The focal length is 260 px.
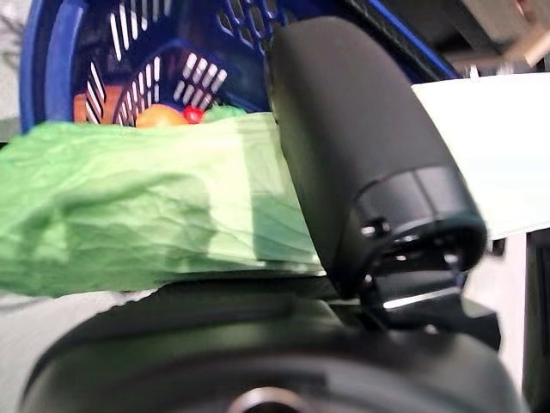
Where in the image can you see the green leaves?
(129, 215)

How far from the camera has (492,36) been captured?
11.06 inches

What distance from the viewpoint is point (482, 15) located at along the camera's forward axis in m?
0.262

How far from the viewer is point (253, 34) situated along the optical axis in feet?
0.871

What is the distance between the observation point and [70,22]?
0.570 ft

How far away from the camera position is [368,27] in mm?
250

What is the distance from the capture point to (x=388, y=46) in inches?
10.41

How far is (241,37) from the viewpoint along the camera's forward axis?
270 millimetres
